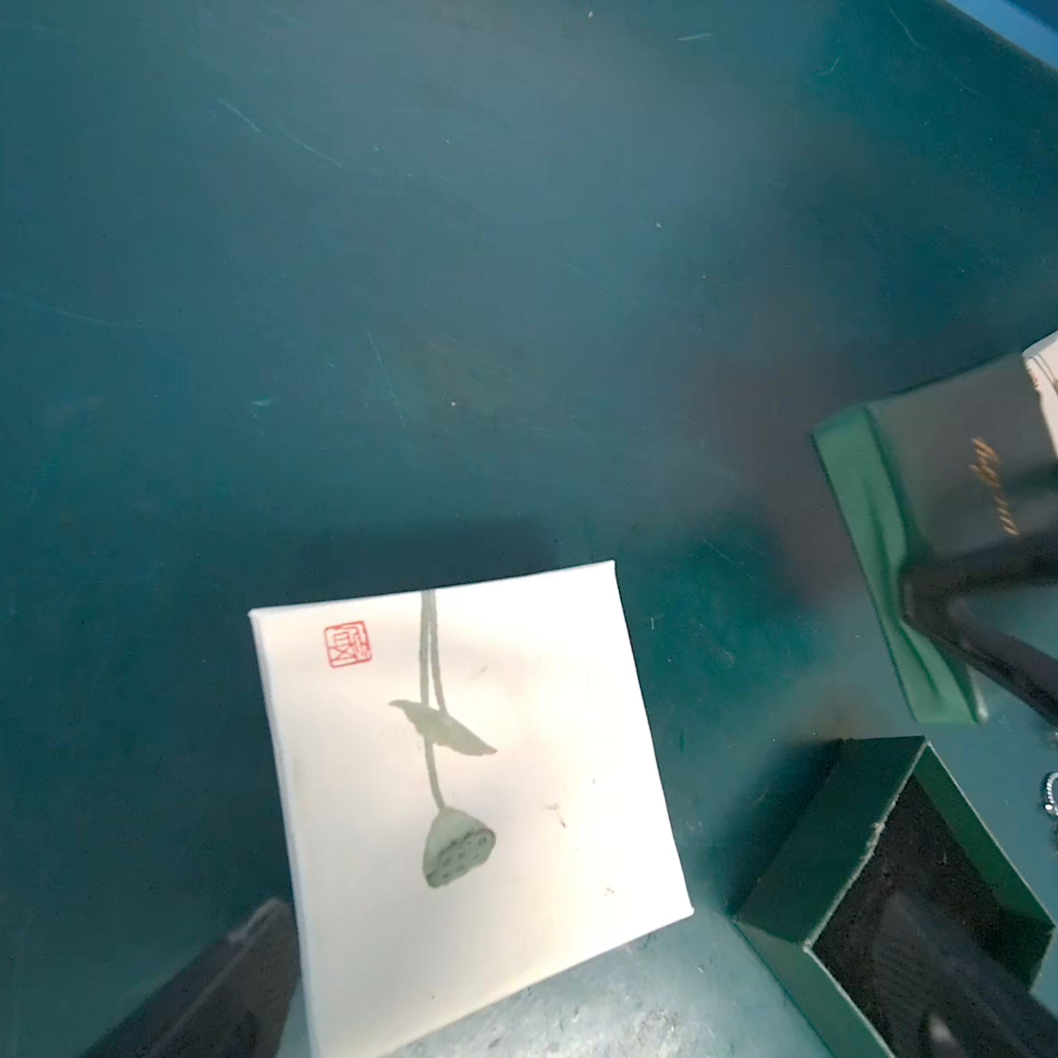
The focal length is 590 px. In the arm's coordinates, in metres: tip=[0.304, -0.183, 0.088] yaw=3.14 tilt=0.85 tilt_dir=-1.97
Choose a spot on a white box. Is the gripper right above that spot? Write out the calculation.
White box: at (452, 901)
Going straight down, the gripper lands at: (514, 855)
Offset right in the picture ≈ -0.013 m
Offset up in the picture ≈ -0.008 m
Picture right, in the arm's axes = (cos(yaw), sin(yaw)) = (cos(3.14), sin(3.14)) = (-1.000, 0.002)
Picture up, in the arm's axes = (-sin(yaw), cos(yaw)) = (-0.002, -1.000)
Move = offset right · picture right + offset up · picture up = -0.013 · (-1.000, 0.002) + (-0.008) · (-0.002, -1.000) = (0.013, 0.008) m
Target = tip + move = (0.304, -0.183) + (0.013, 0.008) = (0.317, -0.175) m
Distance to move = √(0.013² + 0.008²) = 0.015 m
Lined up (within 0.02 m)? 0.015 < 0.02, so yes
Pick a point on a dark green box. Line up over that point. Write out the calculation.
Dark green box: at (823, 857)
Going straight down, the gripper lands at: (514, 855)
Offset right in the picture ≈ 0.104 m
Offset up in the picture ≈ -0.009 m
Picture right, in the arm's axes = (cos(yaw), sin(yaw)) = (cos(3.14), sin(3.14)) = (-1.000, 0.002)
Picture up, in the arm's axes = (-sin(yaw), cos(yaw)) = (-0.002, -1.000)
Move = offset right · picture right + offset up · picture up = 0.104 · (-1.000, 0.002) + (-0.009) · (-0.002, -1.000) = (-0.104, 0.009) m
Target = tip + move = (0.304, -0.183) + (-0.104, 0.009) = (0.200, -0.174) m
Distance to move = √((-0.104)² + 0.009²) = 0.104 m
Lined up before moving (within 0.02 m)? 0.104 ≥ 0.02, so no
